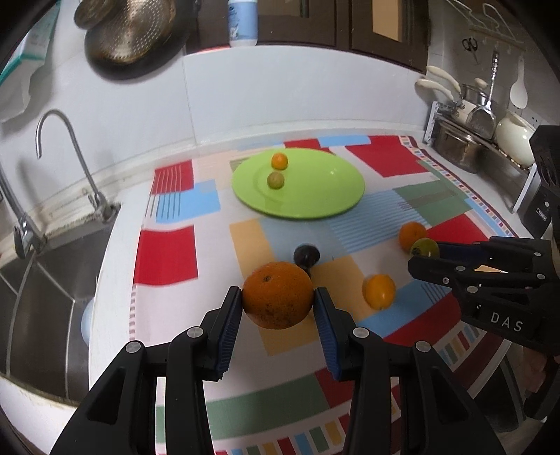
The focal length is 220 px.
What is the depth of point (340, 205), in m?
0.293
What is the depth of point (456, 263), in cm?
10.8
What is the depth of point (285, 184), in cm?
34.9
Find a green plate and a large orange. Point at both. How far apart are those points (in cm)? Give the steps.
Green plate: pixel (323, 185), depth: about 34.7 cm
Large orange: pixel (279, 289), depth: about 10.7 cm
Gap in the image plane: about 13.7 cm
Depth gap = 34.7 - 10.7 = 24.0 cm
Total distance = sqrt(gap in the image plane^2 + depth gap^2) = sqrt(13.7^2 + 24.0^2) = 27.6 cm
